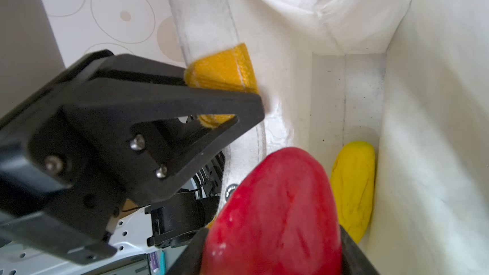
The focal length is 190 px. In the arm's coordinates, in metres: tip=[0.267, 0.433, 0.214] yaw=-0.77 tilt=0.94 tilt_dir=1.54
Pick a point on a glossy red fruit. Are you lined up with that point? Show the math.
Glossy red fruit: at (276, 224)
Where the gripper would land if lowered straight down: (269, 236)
Error right in the image ≈ 0.019 m
Error up in the image ≈ 0.012 m
Image right, in the arm's axes = (cos(yaw), sin(yaw)) = (cos(-0.77), sin(-0.77)) = (0.718, -0.696)
Image up, in the arm's axes = (-sin(yaw), cos(yaw)) = (0.696, 0.718)
Move = error right × image right + error up × image up = 0.019 × (0.718, -0.696) + 0.012 × (0.696, 0.718) = (0.022, -0.005) m
New position = tip + move = (0.267, 0.433) + (0.022, -0.005) = (0.289, 0.428) m
Length of the move = √(0.022² + (-0.005)²) = 0.023 m
Lined up (within 0.02 m)? 0.023 ≥ 0.02, so no
